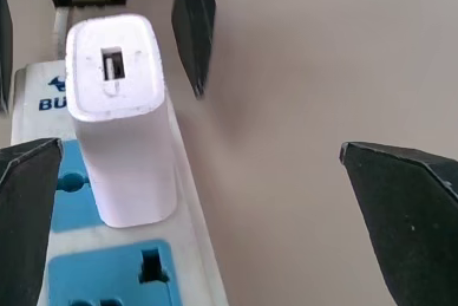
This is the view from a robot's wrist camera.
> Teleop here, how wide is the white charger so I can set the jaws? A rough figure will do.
2 cm.
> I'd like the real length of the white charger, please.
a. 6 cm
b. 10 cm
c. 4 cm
a
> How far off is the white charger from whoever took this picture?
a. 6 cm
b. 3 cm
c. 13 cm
c
